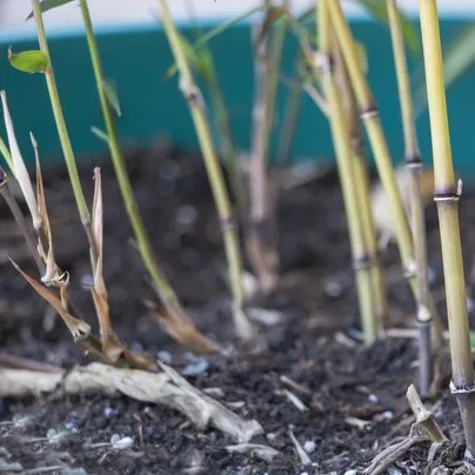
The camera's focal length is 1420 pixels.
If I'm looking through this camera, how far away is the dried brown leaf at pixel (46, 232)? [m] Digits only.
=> 0.713
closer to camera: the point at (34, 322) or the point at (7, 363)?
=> point at (7, 363)
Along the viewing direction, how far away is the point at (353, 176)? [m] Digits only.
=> 0.836
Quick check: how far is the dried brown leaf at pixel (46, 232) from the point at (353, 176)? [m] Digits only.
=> 0.199
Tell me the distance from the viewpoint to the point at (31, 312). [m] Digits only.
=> 1.029
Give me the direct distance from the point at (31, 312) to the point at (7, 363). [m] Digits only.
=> 0.206
